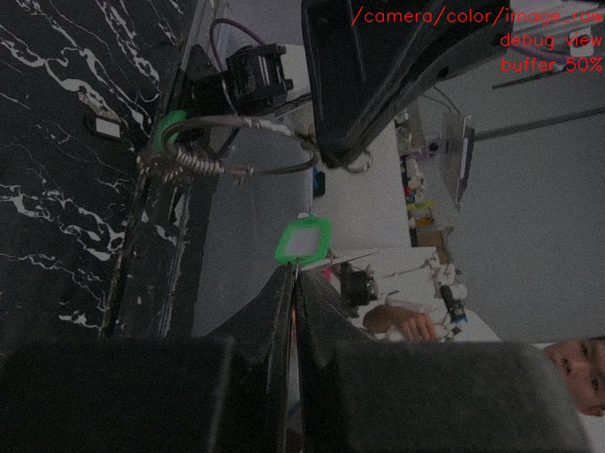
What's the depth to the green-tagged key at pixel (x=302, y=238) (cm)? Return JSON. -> {"value_cm": 15.7}
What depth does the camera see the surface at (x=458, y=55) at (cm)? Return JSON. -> {"value_cm": 18.6}
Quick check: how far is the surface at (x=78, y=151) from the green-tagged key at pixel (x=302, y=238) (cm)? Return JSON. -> {"value_cm": 29.7}
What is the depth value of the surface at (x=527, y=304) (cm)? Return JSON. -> {"value_cm": 208.1}
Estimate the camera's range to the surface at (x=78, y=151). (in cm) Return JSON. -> {"value_cm": 35.2}
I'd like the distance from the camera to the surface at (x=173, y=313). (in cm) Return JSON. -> {"value_cm": 44.1}
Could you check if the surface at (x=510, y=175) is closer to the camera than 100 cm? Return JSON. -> {"value": false}
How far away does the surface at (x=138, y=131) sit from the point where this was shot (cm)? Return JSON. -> {"value_cm": 43.5}
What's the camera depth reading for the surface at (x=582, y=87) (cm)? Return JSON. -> {"value_cm": 236.0}
